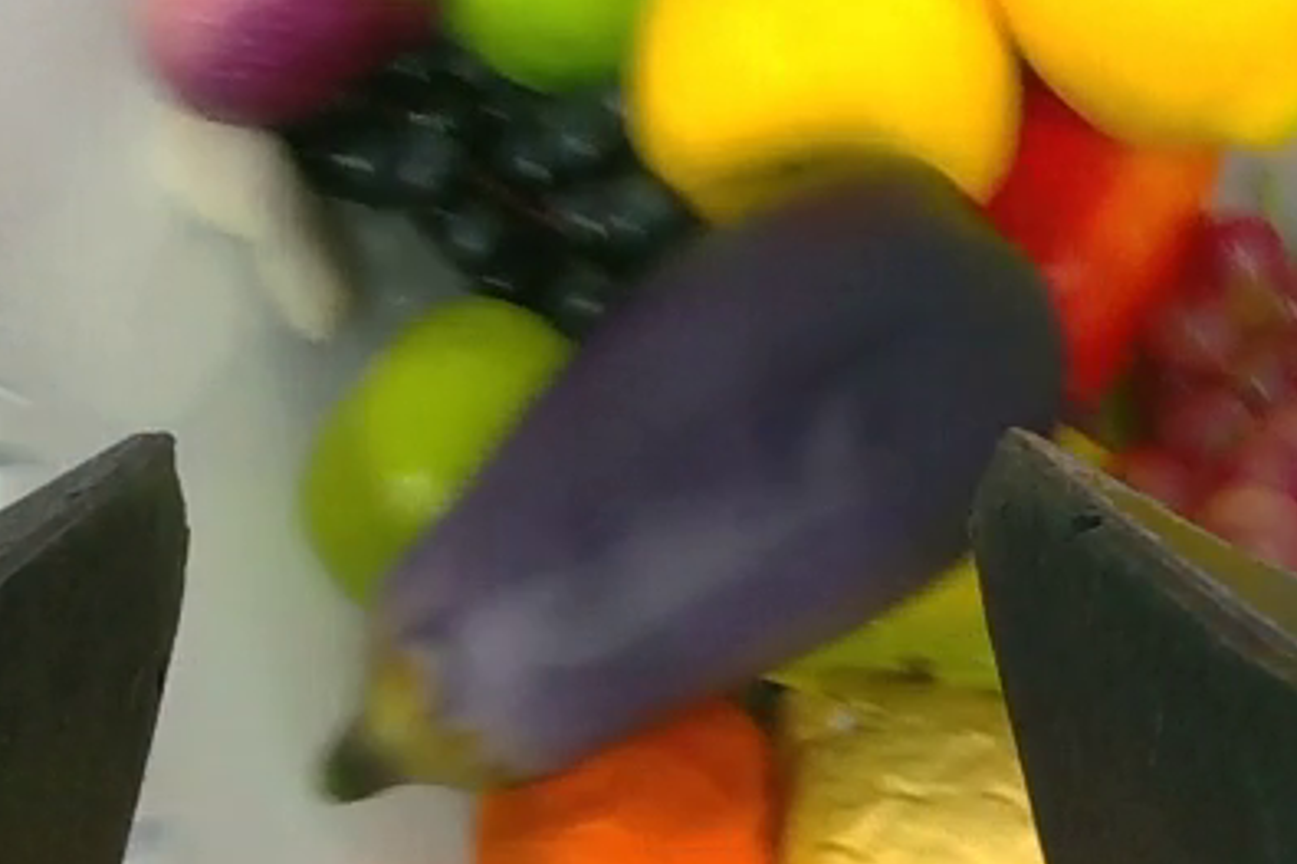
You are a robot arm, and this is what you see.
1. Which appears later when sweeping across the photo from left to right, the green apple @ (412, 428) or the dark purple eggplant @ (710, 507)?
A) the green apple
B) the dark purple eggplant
B
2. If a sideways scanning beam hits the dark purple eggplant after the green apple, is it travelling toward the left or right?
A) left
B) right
B
